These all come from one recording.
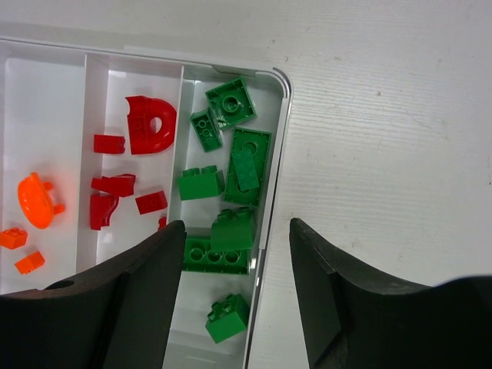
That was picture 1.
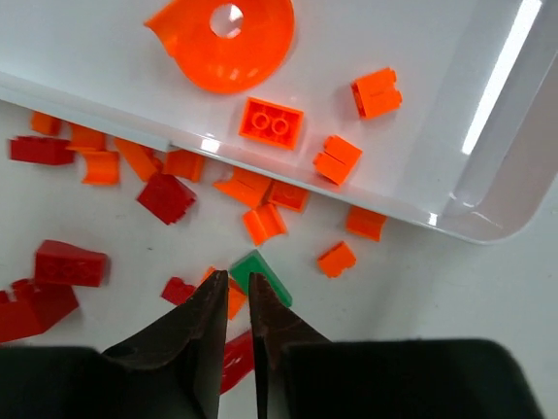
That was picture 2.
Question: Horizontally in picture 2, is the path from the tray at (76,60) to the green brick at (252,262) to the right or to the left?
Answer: Right.

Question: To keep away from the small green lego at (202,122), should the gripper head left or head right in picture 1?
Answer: Right.

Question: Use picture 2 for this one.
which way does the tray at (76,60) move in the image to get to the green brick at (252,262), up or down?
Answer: Down.

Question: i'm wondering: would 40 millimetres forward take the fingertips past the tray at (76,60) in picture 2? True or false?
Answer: False.

